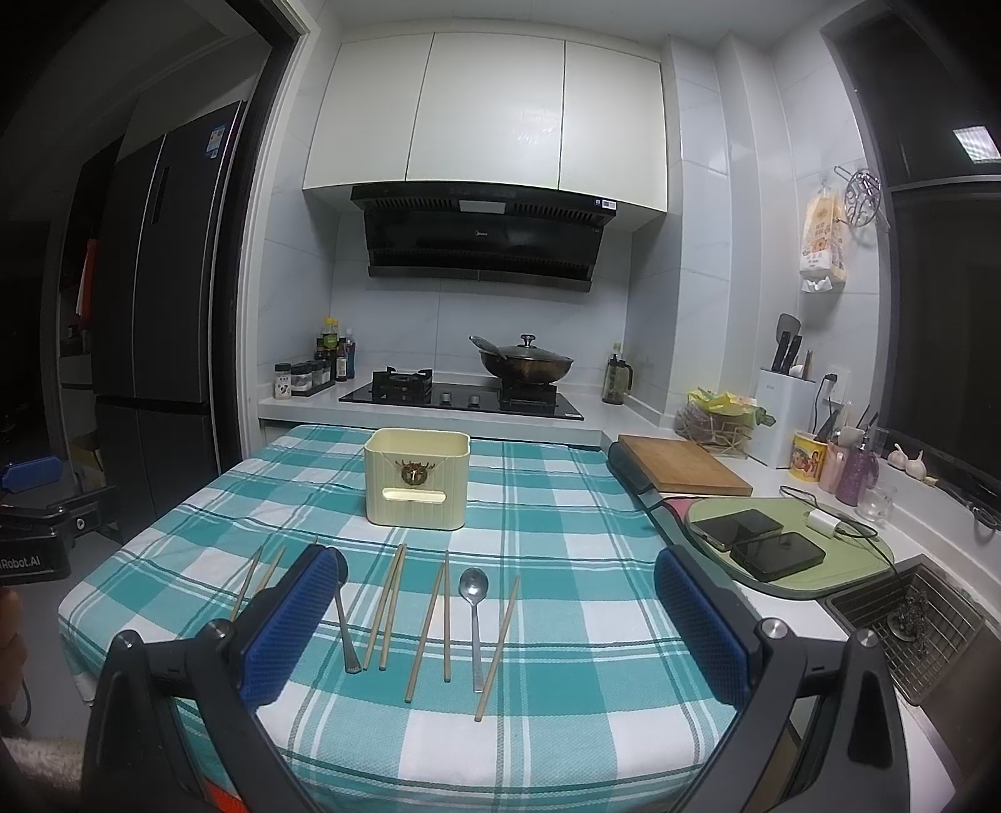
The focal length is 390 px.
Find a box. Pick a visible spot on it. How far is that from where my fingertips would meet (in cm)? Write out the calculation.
Where the fingertips would meet: pixel (497, 538), depth ≈ 12.9 cm
Box: pixel (415, 469), depth ≈ 55.8 cm
Forward = object depth − fingertip depth = 55.8 − 12.9 = 42.9 cm
Right of the fingertips ≈ -11.8 cm
Down from the fingertips ≈ 1.8 cm
Straight-line distance = √(forward² + right² + down²) = √(42.9² + (-11.8)² + 1.8²) = 44.5 cm
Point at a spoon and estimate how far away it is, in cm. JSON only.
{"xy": [474, 583], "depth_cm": 44.4}
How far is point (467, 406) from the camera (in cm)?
114.9
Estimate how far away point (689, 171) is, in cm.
90.9
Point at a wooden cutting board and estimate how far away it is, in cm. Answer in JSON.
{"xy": [679, 467], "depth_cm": 71.6}
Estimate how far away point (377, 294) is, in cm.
150.2
